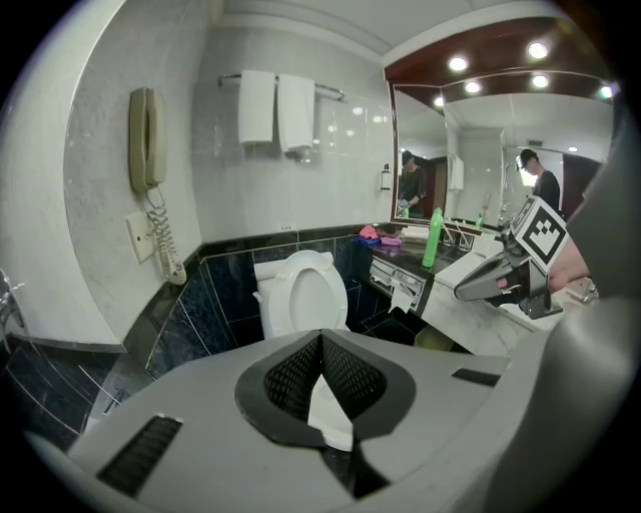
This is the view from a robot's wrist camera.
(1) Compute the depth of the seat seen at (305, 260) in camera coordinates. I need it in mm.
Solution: around 593 mm
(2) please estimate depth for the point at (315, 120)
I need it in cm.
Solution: around 60.1 cm
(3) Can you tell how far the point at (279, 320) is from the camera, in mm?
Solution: around 552 mm
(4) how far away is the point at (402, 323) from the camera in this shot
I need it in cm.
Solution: around 126.5 cm
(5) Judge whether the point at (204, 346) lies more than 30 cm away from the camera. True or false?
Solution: true
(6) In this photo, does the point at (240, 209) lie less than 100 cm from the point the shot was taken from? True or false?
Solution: true
